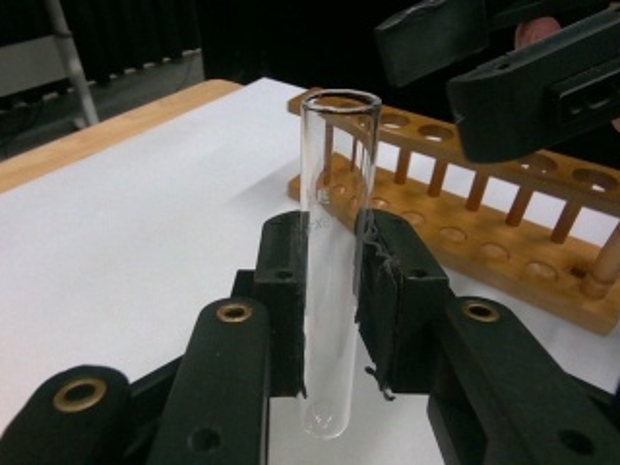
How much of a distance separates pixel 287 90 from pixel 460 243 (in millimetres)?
331

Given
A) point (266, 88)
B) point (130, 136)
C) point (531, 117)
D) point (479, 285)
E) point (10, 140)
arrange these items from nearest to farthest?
point (531, 117) → point (479, 285) → point (130, 136) → point (266, 88) → point (10, 140)

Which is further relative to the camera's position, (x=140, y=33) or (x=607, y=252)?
(x=140, y=33)

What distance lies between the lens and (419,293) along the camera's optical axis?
2.95 inches

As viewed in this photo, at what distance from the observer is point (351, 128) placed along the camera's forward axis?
73 mm

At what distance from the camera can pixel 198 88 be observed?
586 mm

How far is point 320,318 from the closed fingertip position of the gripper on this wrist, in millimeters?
26

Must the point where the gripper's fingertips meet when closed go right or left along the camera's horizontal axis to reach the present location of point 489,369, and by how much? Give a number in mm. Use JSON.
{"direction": "right", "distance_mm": 20}

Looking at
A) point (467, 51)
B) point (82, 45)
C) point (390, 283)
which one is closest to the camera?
point (390, 283)

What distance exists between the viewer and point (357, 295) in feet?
0.295

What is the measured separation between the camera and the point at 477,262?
11.15 inches

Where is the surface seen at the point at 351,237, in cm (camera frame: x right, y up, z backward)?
(0.8, -0.1, -8.3)

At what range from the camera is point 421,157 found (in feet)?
1.346

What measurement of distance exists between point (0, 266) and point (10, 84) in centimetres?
154.4

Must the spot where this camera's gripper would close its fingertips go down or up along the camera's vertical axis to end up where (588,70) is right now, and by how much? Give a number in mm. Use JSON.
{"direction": "up", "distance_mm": 45}

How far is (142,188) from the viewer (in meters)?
0.362

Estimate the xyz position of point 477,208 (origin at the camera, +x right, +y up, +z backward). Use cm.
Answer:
(12.7, 1.8, -32.4)

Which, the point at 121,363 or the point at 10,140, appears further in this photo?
the point at 10,140

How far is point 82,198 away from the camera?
35.0 centimetres

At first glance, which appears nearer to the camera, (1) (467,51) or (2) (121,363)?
(1) (467,51)

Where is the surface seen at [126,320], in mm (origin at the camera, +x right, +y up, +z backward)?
(-113, -55, -255)

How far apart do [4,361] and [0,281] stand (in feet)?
0.230

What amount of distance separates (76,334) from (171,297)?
0.059 metres

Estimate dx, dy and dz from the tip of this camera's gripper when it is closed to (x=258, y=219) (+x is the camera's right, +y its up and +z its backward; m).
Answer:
(-0.046, 0.018, -0.220)

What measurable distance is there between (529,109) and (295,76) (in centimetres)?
122.7

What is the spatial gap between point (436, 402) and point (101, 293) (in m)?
0.253

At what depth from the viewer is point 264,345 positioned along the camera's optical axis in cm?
6.4
